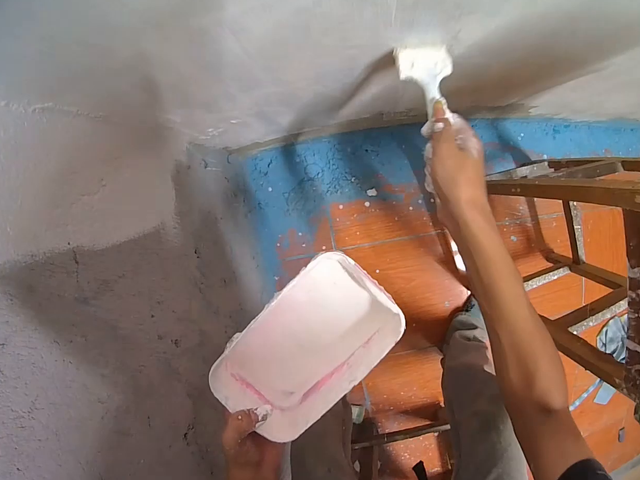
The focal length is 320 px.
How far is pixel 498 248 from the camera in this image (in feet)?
0.874

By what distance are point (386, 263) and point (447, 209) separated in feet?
2.006

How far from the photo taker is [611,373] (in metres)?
0.261

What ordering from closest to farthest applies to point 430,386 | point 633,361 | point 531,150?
point 633,361 < point 531,150 < point 430,386

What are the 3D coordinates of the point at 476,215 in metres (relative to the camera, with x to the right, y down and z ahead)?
(0.144, -0.025, 0.272)

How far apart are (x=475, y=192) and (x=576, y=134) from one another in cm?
91.0

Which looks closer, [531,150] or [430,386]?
[531,150]

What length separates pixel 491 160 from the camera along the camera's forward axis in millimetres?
834

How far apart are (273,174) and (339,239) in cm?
26.5

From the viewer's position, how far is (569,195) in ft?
1.039

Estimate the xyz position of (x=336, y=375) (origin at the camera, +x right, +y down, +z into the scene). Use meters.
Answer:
(0.014, 0.145, 0.322)

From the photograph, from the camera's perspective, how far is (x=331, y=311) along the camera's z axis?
340 millimetres

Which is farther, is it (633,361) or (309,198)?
(309,198)

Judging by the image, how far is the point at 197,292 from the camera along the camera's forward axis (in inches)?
21.98

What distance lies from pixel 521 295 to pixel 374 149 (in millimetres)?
668

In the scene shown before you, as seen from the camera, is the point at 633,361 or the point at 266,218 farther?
the point at 266,218

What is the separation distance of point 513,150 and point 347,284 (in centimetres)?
79.5

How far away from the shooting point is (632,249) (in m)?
0.205

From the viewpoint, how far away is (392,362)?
0.934 meters

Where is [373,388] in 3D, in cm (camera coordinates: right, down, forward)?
(15.9, 47.5, 94.0)

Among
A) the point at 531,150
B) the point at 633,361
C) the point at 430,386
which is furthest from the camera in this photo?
the point at 430,386

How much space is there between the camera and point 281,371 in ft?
1.143

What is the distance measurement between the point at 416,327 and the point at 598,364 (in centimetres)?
64.2
